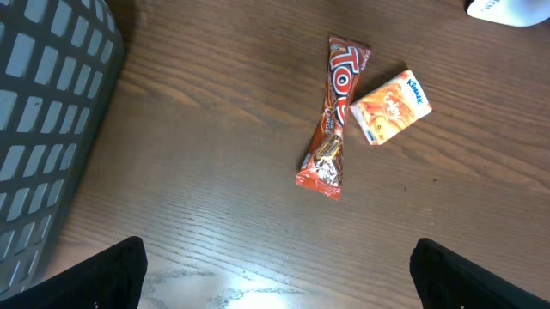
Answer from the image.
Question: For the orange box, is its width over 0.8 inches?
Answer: Yes

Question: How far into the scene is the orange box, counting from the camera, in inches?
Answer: 12 inches

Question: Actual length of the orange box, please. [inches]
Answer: 3 inches

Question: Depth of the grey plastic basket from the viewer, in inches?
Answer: 8 inches

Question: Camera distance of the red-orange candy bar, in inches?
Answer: 12 inches

